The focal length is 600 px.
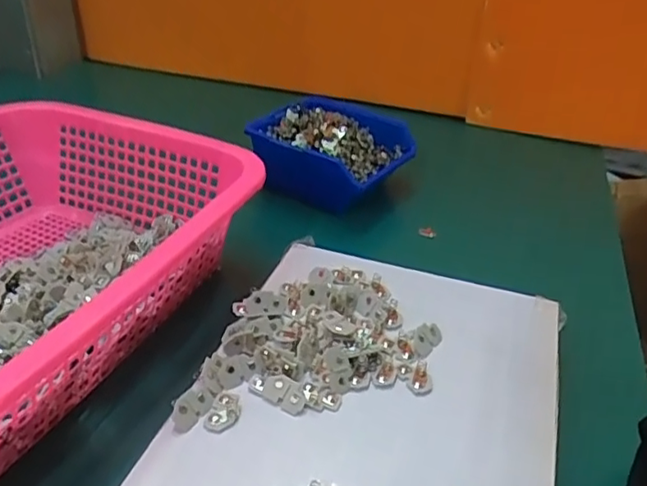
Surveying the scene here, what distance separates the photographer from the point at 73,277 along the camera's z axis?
41.5 cm

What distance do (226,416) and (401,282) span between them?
6.63 inches

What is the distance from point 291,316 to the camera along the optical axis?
0.405 metres

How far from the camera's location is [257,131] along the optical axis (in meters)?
0.559

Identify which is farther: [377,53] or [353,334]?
[377,53]

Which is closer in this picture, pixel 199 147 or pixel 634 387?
pixel 199 147

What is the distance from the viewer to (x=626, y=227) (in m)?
1.063

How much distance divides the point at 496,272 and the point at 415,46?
633 millimetres

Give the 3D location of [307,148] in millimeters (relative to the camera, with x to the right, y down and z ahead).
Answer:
(-15, -86, 540)

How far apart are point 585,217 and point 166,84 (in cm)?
72.9

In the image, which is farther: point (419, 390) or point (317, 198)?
point (317, 198)

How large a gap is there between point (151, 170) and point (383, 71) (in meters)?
0.393

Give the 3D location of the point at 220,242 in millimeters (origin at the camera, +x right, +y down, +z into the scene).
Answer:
(-78, 0, 448)

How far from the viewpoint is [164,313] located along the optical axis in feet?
1.330

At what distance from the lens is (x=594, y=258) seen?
3.603ft

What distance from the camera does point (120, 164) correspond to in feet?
1.646

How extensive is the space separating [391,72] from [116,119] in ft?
1.281

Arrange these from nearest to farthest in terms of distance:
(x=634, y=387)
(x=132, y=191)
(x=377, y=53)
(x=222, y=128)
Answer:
(x=132, y=191) → (x=377, y=53) → (x=222, y=128) → (x=634, y=387)

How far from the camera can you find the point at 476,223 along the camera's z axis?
3.413 feet

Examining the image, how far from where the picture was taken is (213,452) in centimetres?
31.8

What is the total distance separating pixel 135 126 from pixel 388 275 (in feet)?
0.787

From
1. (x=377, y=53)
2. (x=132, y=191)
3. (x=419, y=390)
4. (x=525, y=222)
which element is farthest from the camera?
(x=525, y=222)

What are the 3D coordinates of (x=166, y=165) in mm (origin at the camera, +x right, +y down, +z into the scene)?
(-127, -63, 483)
